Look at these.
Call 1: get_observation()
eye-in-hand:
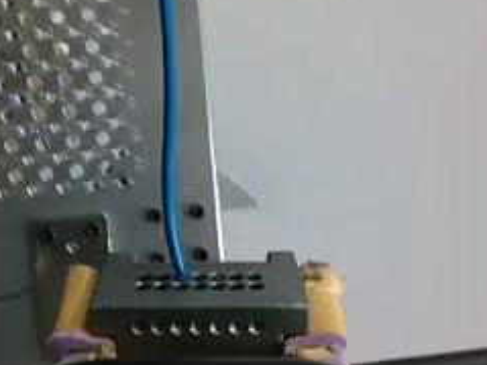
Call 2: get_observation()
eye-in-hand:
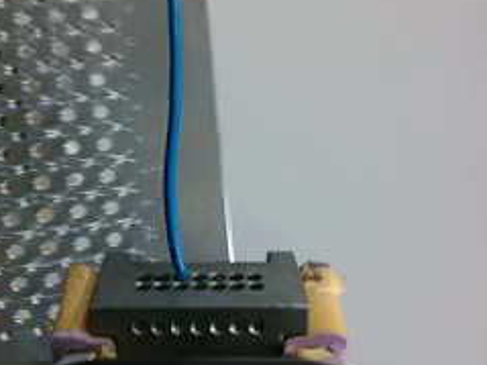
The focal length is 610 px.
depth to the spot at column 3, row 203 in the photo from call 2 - 36.7 cm
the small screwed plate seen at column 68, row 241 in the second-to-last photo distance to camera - 40.6 cm
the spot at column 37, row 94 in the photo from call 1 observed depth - 40.0 cm
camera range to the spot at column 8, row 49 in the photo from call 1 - 39.5 cm
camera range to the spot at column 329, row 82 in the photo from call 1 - 43.8 cm
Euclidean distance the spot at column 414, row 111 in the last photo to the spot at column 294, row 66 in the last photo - 8.7 cm
